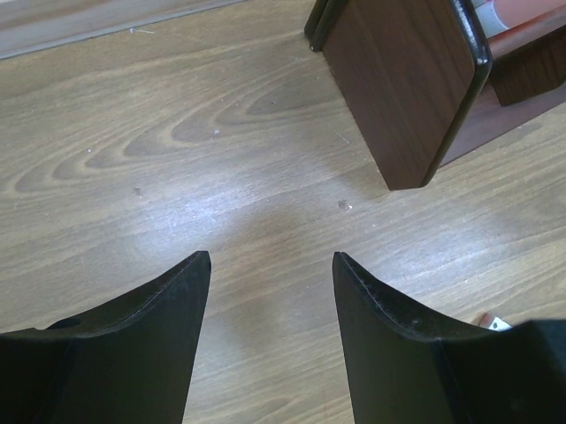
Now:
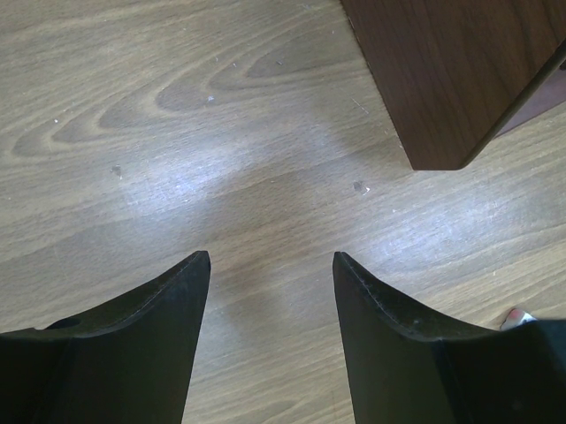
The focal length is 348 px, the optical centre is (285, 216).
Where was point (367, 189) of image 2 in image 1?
[350, 207]
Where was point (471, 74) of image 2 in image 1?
[419, 110]
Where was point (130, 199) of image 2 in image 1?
[147, 215]
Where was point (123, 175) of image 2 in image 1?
[142, 195]
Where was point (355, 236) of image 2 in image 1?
[340, 247]
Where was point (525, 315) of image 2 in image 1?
[496, 320]
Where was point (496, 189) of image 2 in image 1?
[463, 207]
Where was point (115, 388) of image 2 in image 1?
on the gripper
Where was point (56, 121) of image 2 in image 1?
[89, 150]
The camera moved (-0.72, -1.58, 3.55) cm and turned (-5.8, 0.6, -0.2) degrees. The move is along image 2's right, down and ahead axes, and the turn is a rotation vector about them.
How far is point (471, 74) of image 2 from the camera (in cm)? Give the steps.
Same point in image 1: (419, 110)
Lens distortion: small
Without the rotation = (419, 110) rotated by (5.8, -0.6, 0.2) degrees = (420, 71)
Disparity in x = 420 - 471 = -51 px
Pixels from centre = 420 - 285 = 135 px
Depth = (focal length * move right - pixels from centre * move ahead) / disparity = (348 * (-0.72) - 135 * 3.55) / (-51) = (-250.56 - 479.25) / (-51) = -729.81 / (-51) = 14.3 cm
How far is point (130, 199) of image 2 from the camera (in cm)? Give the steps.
Same point in image 1: (147, 215)
Lens distortion: small
Without the rotation = (147, 215) rotated by (5.8, -0.6, 0.2) degrees = (142, 179)
Disparity in y = 179 - 199 = -20 px
Pixels from centre = 179 - 216 = -37 px
Depth = (focal length * move down - pixels from centre * move ahead) / disparity = (348 * (-1.58) - (-37) * 3.55) / (-20) = (-549.84 - (-131.35)) / (-20) = -418.49 / (-20) = 20.9 cm
